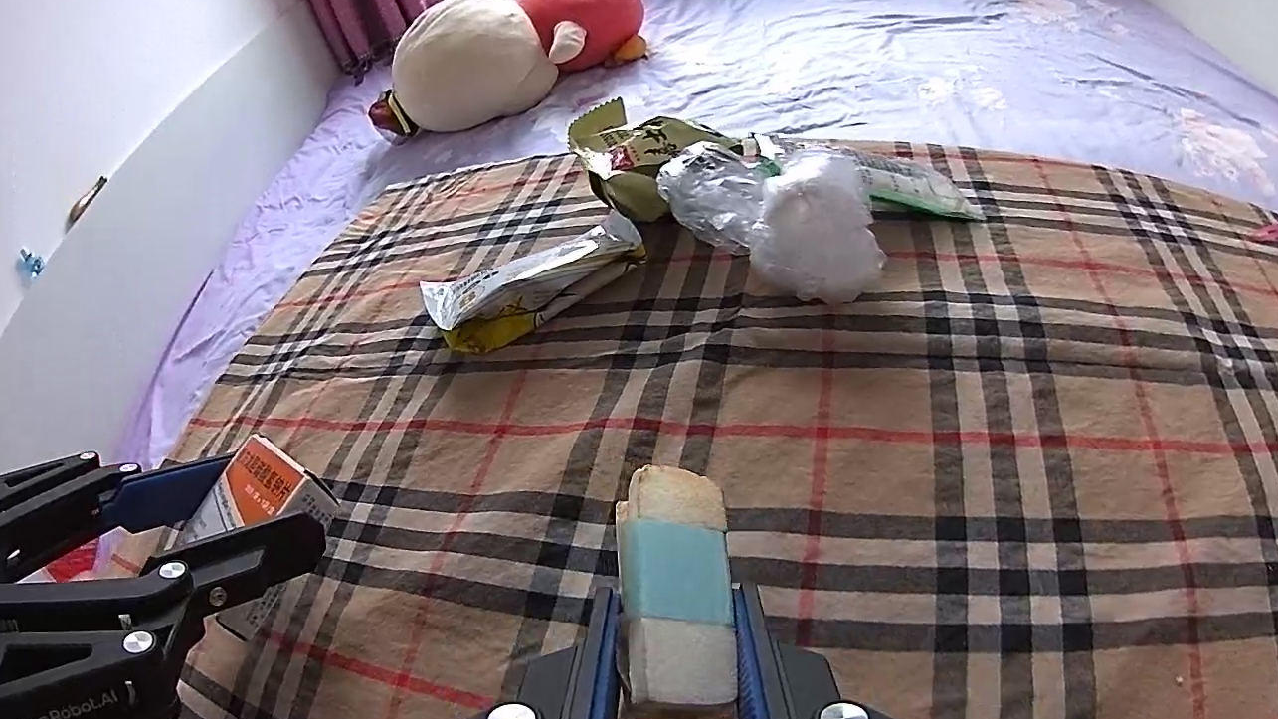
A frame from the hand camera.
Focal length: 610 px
Q1. the worn sponge, width
A1. I'd put it at 2.0 cm.

Q2. Which has more distance from the camera: the worn sponge or the box?
A2. The box lies farther out.

